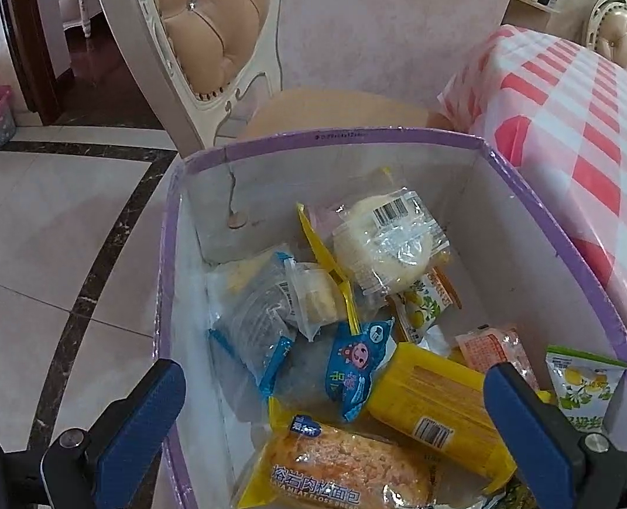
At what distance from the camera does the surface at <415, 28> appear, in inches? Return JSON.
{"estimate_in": 36.1}
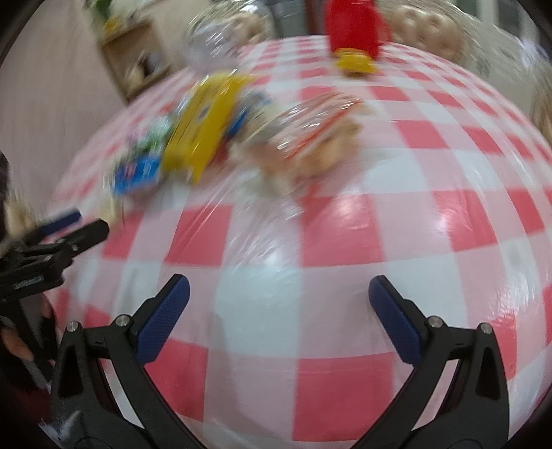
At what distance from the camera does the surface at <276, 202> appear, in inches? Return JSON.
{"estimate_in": 6.7}
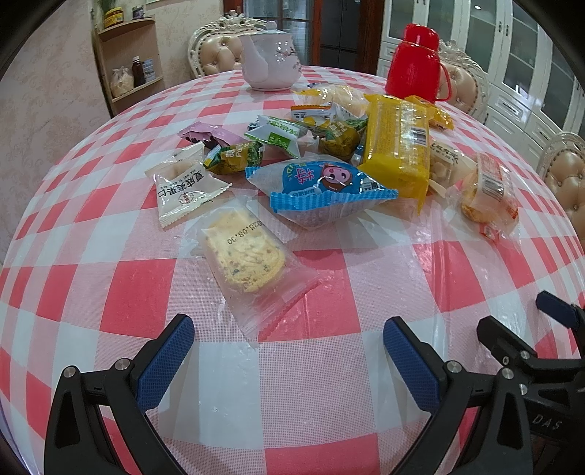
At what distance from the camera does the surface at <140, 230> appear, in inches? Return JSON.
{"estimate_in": 6.1}
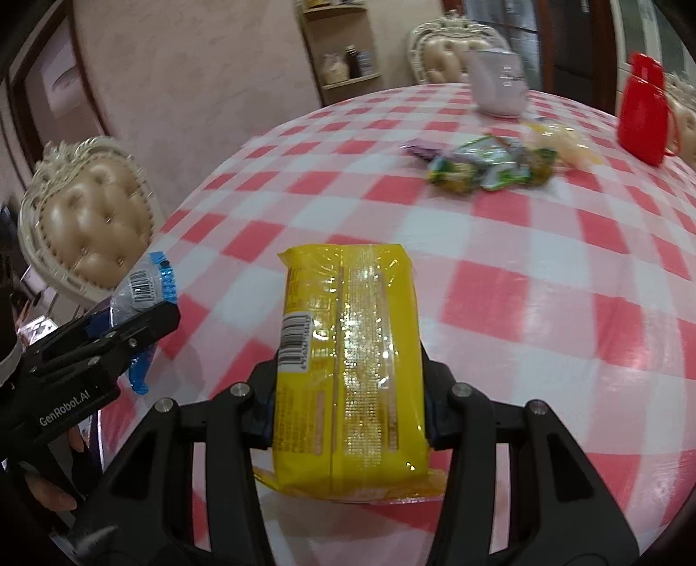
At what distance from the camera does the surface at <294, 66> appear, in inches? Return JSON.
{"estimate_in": 30.2}
